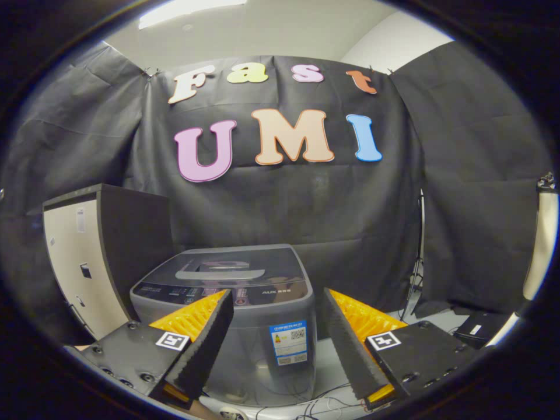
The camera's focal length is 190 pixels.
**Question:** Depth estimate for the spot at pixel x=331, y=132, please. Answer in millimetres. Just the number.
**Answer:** 775

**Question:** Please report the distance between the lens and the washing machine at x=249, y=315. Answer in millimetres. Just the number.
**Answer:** 248

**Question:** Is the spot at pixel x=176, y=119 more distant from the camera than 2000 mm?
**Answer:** No.

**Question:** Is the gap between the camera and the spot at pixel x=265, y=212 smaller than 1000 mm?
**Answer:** Yes.

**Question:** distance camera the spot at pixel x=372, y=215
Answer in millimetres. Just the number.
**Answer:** 750

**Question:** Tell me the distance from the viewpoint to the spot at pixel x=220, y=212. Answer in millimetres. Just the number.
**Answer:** 723

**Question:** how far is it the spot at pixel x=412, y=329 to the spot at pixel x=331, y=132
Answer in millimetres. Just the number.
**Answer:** 872

